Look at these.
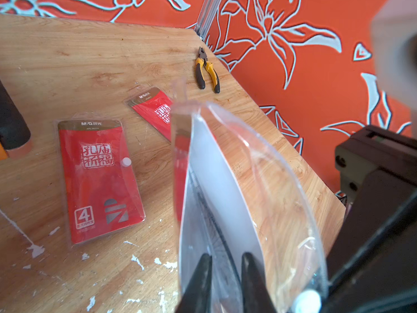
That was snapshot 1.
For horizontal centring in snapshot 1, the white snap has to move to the left.
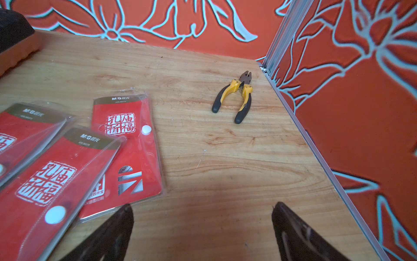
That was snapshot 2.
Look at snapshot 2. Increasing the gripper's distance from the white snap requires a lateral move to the right.
